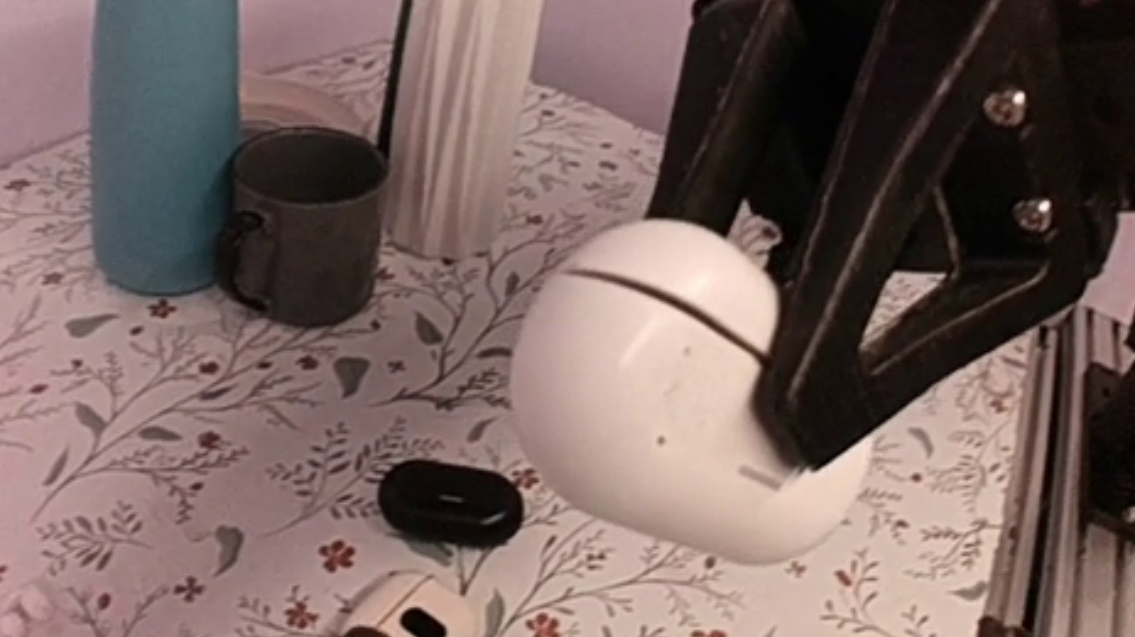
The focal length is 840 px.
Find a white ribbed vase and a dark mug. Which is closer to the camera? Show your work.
White ribbed vase: at (471, 42), depth ≈ 46.2 cm
Dark mug: at (302, 233), depth ≈ 40.4 cm
Compare the depths: 40.4 < 46.2
Closer: dark mug
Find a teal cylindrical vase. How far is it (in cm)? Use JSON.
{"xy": [165, 30], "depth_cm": 34.9}
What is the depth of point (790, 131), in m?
0.149
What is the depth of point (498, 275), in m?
0.541
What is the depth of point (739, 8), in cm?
15.2
